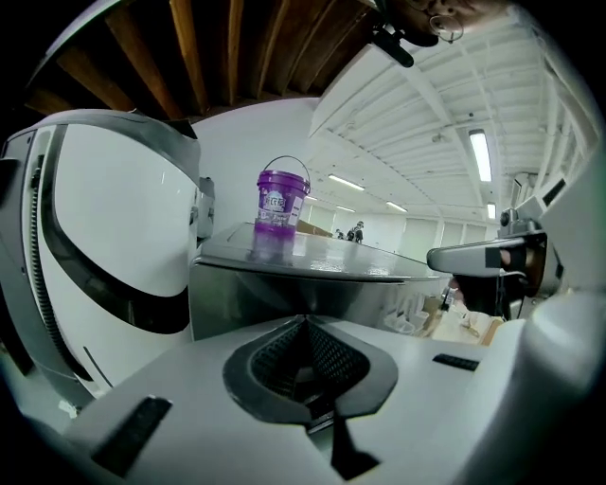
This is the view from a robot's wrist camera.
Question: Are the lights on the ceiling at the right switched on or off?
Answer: The lights are switched on.

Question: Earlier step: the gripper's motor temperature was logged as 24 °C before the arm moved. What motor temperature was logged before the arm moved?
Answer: The logged motor temperature was 24 °C.

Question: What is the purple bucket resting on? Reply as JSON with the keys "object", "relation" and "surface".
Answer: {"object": "purple bucket", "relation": "on", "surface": "shiny grey surface"}

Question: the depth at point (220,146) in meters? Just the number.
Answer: 1.12

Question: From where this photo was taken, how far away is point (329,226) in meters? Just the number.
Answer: 7.31

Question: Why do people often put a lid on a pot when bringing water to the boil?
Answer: A lid keeps the heat in, so the water boils sooner.

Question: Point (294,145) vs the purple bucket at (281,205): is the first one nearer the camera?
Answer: No

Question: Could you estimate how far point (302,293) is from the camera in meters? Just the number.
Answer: 0.12

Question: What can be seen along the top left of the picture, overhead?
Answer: There is a row of brown beams that look like wood.

